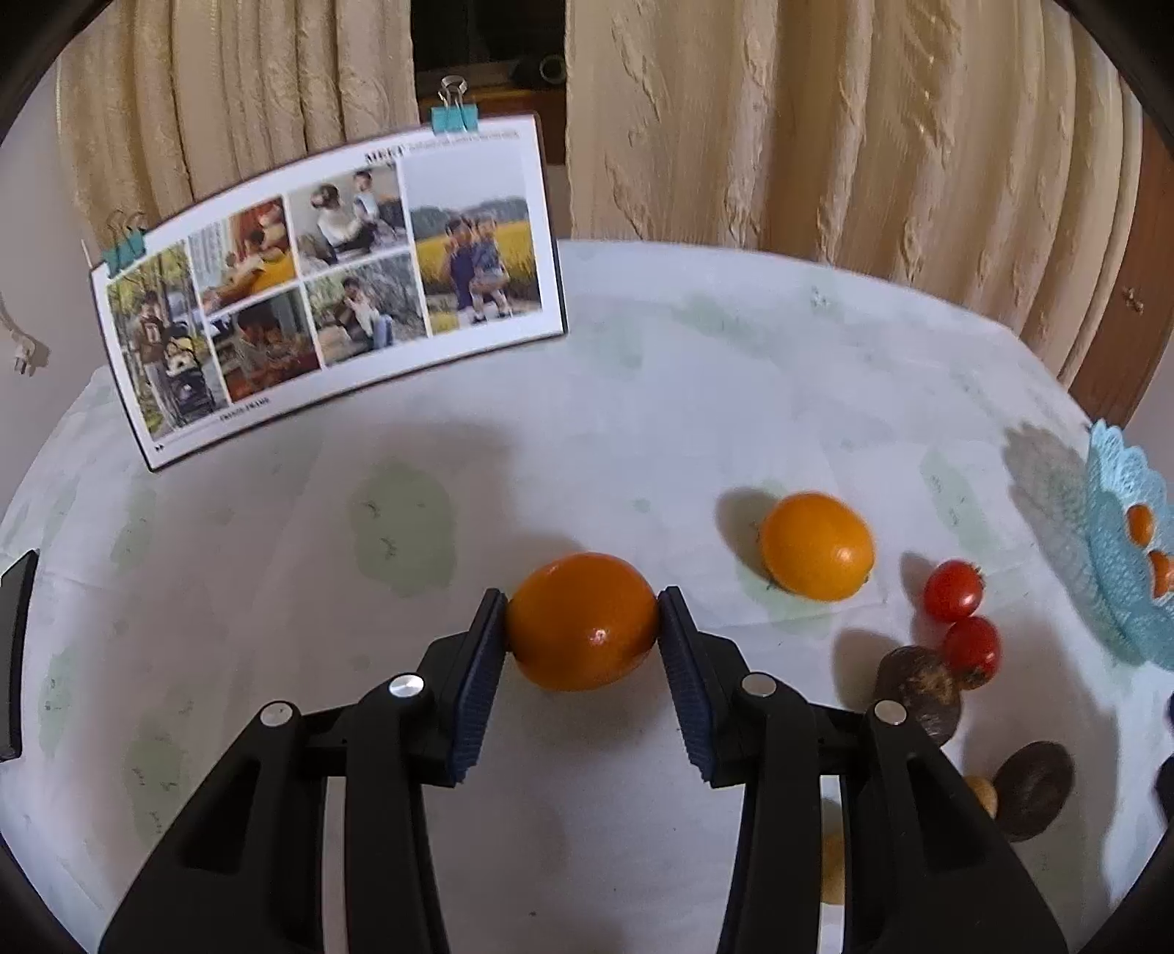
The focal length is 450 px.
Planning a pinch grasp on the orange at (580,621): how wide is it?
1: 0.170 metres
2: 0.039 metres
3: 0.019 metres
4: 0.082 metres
2
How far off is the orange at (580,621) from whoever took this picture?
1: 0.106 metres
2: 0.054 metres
1
